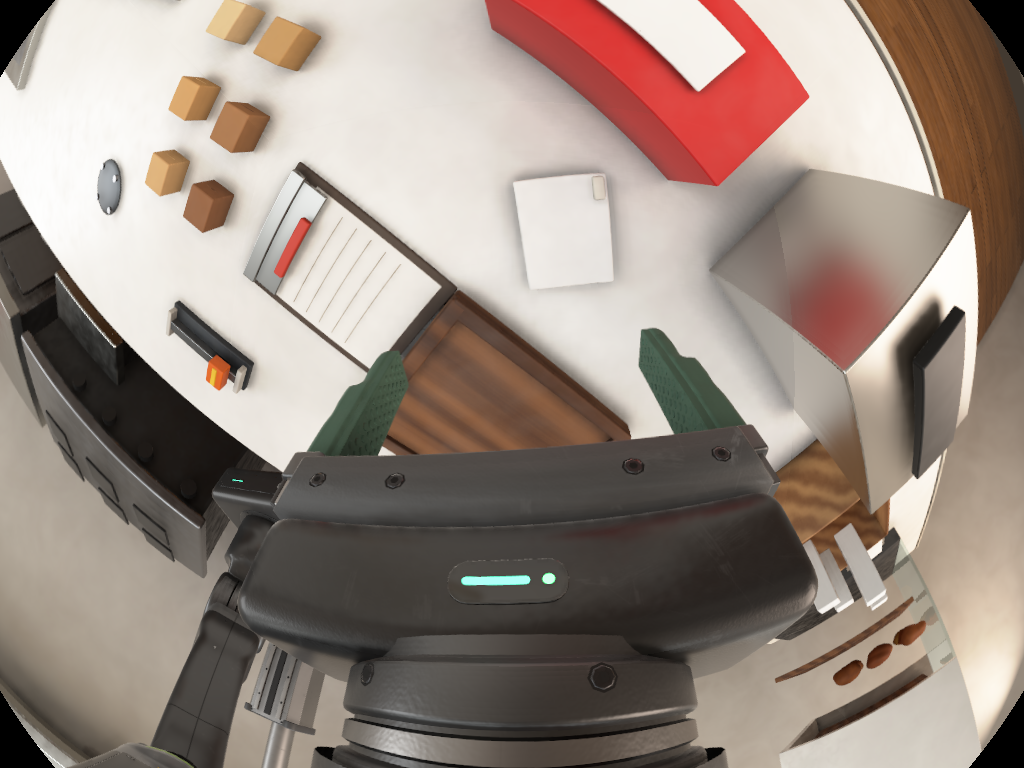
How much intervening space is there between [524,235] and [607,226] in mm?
69

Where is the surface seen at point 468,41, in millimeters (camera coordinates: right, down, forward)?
(-35, -277, 196)

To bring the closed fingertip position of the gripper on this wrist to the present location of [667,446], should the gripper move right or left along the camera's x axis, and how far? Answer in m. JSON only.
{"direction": "right", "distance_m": 0.030}

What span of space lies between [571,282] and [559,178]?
90 mm

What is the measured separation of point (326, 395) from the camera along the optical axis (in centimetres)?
39.0

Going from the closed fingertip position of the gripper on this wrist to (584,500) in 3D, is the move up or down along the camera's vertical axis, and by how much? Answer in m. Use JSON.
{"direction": "down", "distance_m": 0.034}

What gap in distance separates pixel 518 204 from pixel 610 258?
0.089m

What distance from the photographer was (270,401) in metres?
0.399

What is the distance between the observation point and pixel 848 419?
171 mm

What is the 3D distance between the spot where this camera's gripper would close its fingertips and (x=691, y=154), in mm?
169

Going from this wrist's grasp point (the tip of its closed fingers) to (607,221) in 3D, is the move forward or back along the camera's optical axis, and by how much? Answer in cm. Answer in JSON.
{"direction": "forward", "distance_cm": 10.4}

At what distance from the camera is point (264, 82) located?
19.6 centimetres

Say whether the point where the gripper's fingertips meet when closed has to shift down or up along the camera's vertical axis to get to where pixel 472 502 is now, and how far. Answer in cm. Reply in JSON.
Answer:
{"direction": "down", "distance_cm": 3.5}

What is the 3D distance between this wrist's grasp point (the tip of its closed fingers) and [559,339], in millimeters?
189

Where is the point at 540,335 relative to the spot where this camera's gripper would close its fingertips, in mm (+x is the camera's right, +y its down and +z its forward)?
(24, -34, 180)

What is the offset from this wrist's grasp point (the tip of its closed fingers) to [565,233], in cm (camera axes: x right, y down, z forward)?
(4.0, -11.1, 11.1)

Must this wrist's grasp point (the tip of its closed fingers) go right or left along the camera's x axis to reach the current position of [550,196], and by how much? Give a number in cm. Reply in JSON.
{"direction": "right", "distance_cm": 2.7}

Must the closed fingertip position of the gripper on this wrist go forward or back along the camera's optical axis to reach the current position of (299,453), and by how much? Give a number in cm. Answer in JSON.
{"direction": "back", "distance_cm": 6.6}

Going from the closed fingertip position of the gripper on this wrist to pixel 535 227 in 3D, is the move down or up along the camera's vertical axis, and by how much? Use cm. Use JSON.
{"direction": "up", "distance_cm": 11.5}

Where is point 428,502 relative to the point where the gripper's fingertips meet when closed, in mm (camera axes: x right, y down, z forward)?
(-20, 36, -96)
